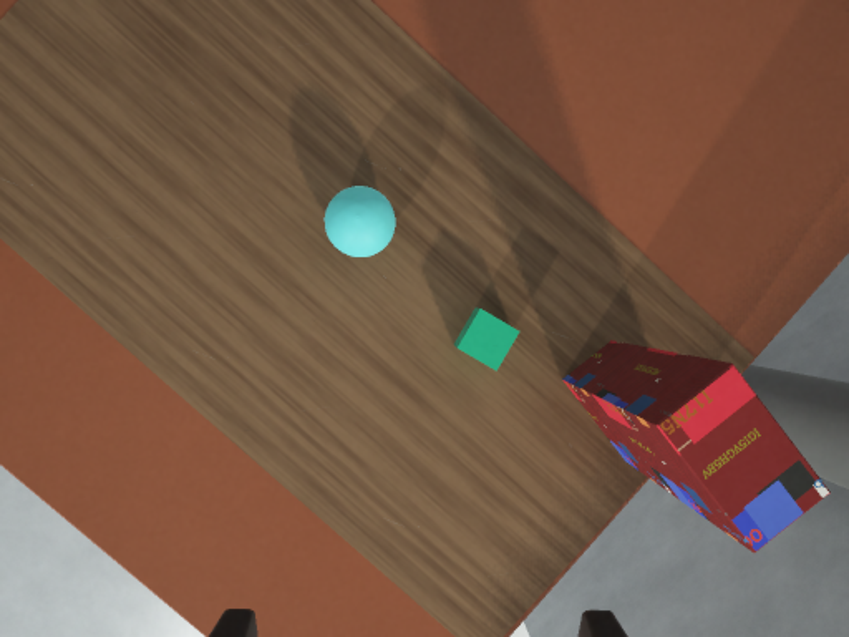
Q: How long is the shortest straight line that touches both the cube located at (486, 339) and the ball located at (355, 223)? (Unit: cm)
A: 6.4 cm.
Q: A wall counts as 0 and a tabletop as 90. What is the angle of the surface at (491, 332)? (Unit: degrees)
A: 90°.
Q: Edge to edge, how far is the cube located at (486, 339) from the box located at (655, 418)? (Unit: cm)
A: 4.2 cm.
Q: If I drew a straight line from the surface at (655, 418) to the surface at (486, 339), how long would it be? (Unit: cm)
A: 12.6 cm.
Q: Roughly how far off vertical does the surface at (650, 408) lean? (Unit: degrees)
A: 0°.
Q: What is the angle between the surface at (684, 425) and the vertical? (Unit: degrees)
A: 90°.
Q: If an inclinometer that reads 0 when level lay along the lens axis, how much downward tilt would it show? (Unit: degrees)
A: 87°.
